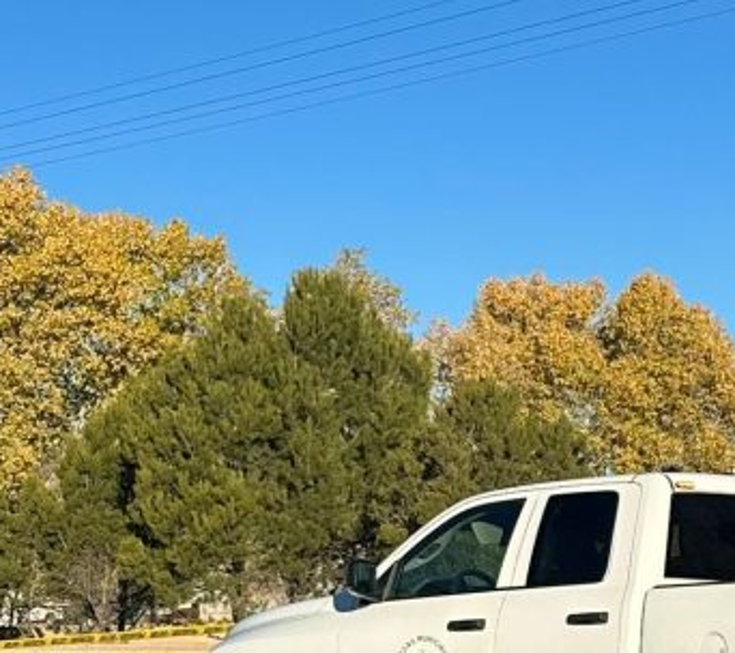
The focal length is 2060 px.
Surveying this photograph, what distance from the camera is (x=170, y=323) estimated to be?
220ft

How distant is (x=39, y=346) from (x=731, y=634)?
52.6 m

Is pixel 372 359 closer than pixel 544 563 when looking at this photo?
No

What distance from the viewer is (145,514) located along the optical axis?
46.3m

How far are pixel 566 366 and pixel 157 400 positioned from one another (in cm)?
2946

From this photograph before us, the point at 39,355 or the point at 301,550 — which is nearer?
the point at 301,550

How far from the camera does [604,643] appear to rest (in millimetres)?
10682

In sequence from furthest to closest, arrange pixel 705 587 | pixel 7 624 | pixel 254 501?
pixel 7 624 > pixel 254 501 > pixel 705 587

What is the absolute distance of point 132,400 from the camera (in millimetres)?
48591

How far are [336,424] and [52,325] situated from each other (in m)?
15.8

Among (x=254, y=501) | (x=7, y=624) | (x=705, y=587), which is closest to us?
(x=705, y=587)

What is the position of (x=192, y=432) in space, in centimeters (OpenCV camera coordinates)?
(-394, 240, 4665)

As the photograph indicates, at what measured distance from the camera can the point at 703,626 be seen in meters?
10.3

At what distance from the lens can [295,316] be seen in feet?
160

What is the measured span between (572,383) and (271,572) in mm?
30160

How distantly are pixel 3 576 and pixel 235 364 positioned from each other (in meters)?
7.73

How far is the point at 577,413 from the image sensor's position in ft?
250

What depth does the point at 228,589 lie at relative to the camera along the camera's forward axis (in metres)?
46.2

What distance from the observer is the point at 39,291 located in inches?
2465

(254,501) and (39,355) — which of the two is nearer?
(254,501)

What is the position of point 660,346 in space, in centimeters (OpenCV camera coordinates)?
(1082, 76, 7582)

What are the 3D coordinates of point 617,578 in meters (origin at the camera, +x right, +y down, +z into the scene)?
(1.31, 1.32, 10.78)

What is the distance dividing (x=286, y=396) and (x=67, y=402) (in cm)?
1752
